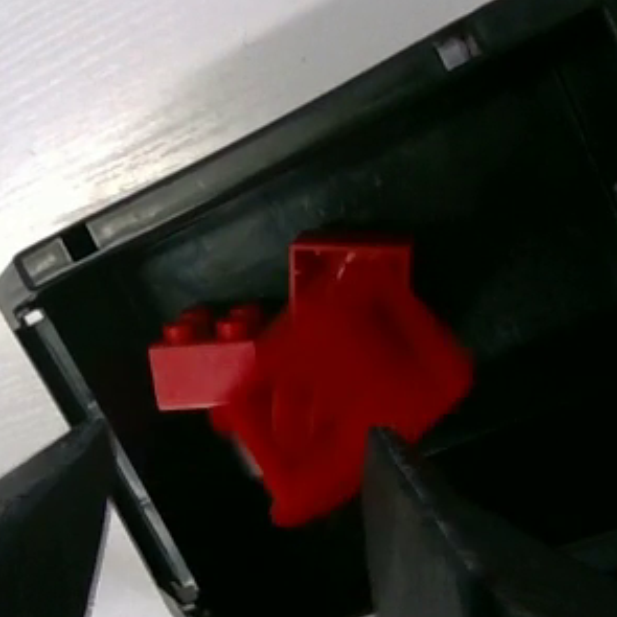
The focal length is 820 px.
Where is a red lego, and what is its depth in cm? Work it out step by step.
Pixel: (208, 352)
Opposite edges: (149, 360), (253, 355)
Size in pixels = √((253 - 149)² + (360 - 355)²) = 104 px
True size ≈ 3.1 cm
Distance = focal length · true size / size in pixels = 820 · 3.1 / 104 = 24.4 cm
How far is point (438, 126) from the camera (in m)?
0.234
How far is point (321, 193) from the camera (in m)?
0.245
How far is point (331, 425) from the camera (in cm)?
22.7
